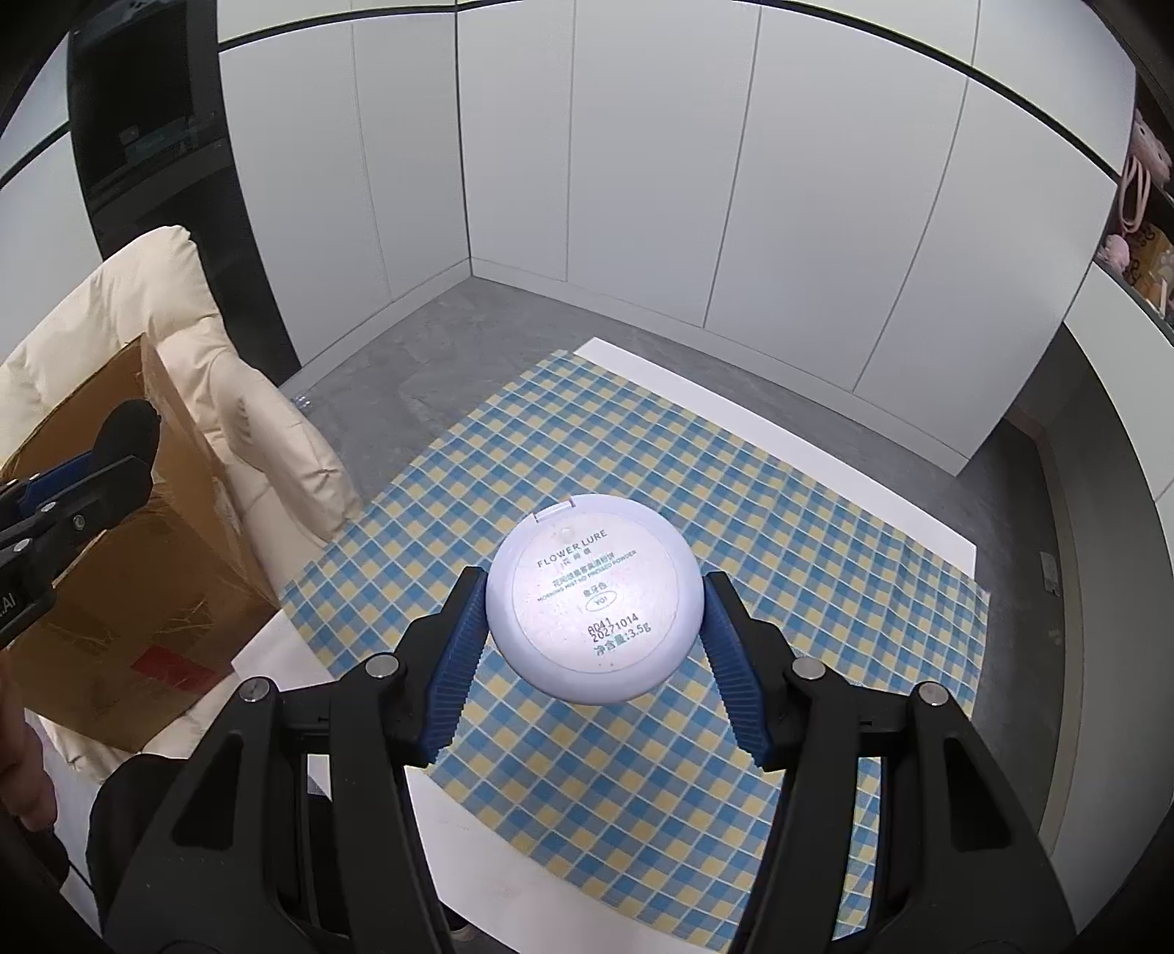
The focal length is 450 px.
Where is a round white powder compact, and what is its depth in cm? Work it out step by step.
Location: (593, 597)
Edge pixels: (495, 642), (694, 558)
Apparent span = √((694 − 495)² + (642 − 558)²) = 216 px
Actual span ≈ 5.5 cm
Depth = focal length × actual span / apparent span = 450 × 5.5 / 216 = 11.5 cm
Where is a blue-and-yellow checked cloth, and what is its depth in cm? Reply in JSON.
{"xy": [642, 803], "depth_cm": 24.1}
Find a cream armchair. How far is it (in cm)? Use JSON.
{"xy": [291, 492], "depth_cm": 36.8}
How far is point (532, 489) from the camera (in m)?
0.405
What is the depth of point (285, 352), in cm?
103.1
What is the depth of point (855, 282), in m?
0.895
